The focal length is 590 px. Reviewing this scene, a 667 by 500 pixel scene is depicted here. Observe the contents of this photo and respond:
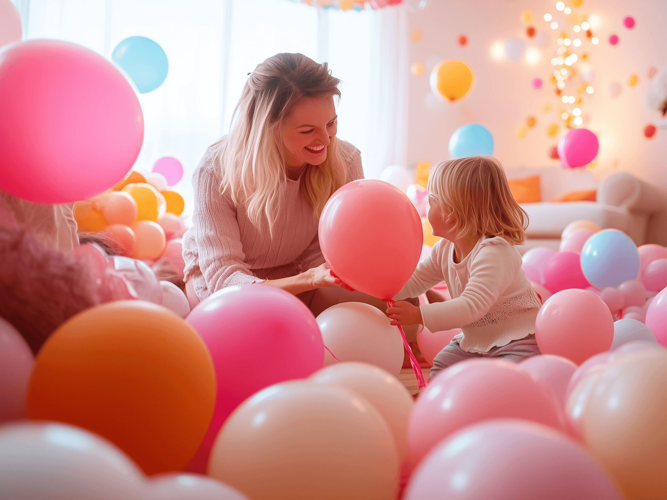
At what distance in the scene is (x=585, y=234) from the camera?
99.9 inches

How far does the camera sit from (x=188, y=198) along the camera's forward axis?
4543 mm

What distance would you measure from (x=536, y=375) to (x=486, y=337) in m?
0.65

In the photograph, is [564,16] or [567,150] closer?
[567,150]

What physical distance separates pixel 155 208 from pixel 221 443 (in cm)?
255

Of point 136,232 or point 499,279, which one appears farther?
point 136,232

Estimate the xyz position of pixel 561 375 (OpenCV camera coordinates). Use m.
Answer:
(0.34, 0.19, 0.85)

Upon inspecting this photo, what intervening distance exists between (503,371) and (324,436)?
21 centimetres

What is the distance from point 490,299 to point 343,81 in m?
4.27

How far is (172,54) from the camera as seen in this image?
4.43m

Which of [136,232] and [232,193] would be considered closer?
[232,193]

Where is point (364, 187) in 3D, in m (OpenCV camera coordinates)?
(0.06, -0.12, 1.17)

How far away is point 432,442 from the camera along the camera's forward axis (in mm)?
609

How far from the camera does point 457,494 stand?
1.43 feet

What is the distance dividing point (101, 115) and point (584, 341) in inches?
40.0

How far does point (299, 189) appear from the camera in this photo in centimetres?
170

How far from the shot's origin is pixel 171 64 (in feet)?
14.6

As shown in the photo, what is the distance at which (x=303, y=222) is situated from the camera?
5.59ft

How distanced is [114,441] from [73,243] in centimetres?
53

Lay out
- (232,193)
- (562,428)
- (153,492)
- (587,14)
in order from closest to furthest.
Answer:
(153,492) → (562,428) → (232,193) → (587,14)

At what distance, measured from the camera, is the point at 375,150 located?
5.31 m

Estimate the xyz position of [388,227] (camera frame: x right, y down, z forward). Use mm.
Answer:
(110, -44, 1152)

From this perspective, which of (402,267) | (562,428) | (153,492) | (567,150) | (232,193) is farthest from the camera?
(567,150)
